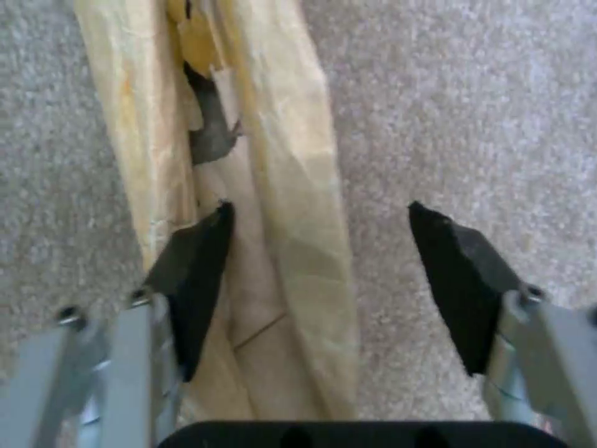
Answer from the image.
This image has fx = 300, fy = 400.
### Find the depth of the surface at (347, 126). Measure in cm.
It's about 14.2 cm away.

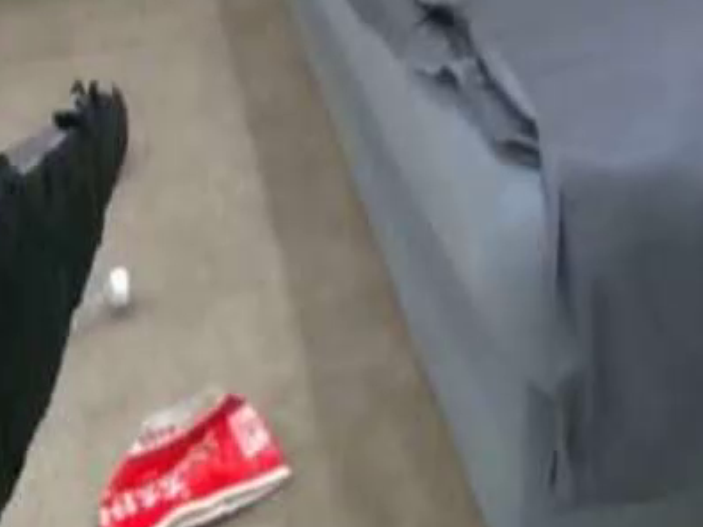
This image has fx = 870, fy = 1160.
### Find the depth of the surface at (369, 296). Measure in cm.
It's about 103.4 cm away.

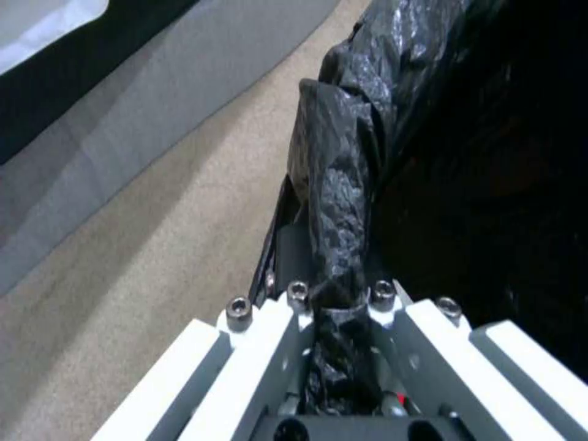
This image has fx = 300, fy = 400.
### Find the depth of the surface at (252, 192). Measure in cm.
It's about 55.6 cm away.

